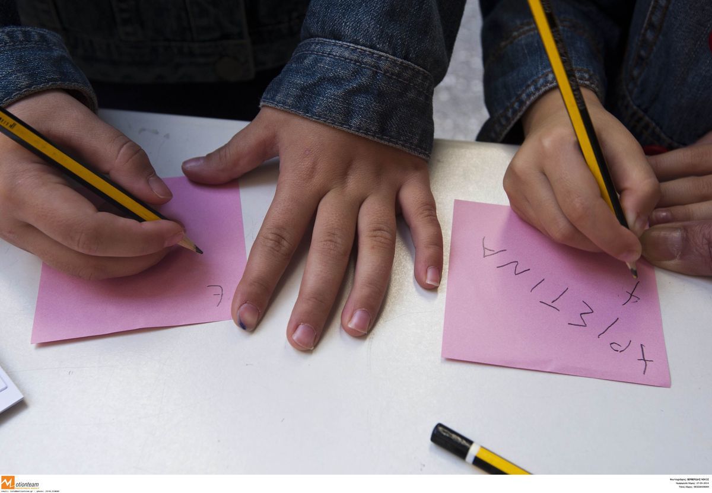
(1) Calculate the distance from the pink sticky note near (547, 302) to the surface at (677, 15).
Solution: Best guess: 0.14 m.
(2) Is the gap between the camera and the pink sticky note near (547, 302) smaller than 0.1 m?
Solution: no
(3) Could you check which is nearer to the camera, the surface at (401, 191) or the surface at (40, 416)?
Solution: The closer one is the surface at (40, 416).
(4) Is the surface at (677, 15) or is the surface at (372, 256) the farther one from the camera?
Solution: That would be the surface at (677, 15).
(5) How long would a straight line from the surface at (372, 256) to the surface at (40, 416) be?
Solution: I'd say 0.11 m.
